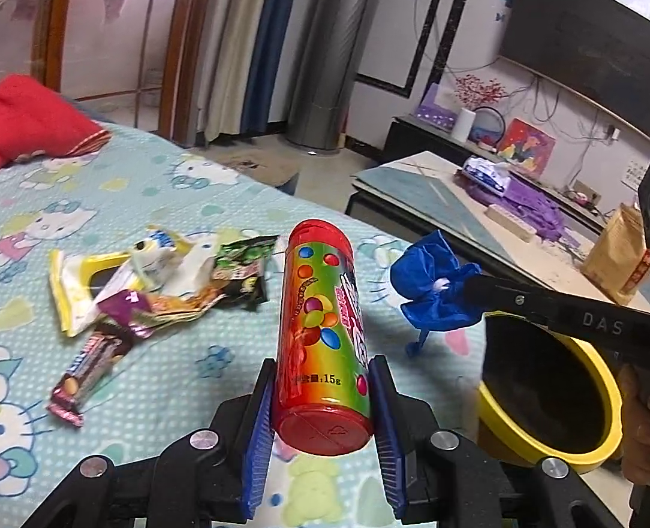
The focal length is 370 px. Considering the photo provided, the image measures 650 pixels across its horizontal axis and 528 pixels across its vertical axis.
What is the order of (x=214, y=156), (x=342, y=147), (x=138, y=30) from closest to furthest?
1. (x=138, y=30)
2. (x=214, y=156)
3. (x=342, y=147)

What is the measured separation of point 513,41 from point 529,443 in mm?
2274

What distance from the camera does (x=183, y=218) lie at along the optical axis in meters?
0.342

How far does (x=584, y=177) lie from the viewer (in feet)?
5.942

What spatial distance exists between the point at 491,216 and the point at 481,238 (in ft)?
0.612

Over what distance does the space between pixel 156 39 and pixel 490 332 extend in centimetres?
208.5

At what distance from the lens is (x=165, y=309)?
219 millimetres

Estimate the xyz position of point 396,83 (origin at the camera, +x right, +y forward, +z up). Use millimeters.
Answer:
(485, 2283, 1241)

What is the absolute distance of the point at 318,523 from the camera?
147 millimetres

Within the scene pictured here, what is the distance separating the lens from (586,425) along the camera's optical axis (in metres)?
0.376

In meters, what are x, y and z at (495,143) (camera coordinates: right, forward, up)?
(1.053, 2.036, 0.757)

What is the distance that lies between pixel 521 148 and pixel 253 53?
1.666 metres

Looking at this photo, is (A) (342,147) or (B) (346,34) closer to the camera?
(B) (346,34)

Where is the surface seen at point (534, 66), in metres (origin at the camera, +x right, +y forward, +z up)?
(1.229, 1.694, 1.183)

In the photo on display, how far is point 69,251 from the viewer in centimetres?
25.8

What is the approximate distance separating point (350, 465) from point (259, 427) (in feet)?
0.385

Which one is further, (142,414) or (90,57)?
(90,57)

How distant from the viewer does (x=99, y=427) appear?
0.503ft

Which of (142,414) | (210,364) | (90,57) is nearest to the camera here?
(142,414)

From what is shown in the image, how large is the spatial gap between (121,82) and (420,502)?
7.012 feet

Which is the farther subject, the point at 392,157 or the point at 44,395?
the point at 392,157

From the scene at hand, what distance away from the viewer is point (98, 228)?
11.56 inches

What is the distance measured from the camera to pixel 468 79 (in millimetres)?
1967
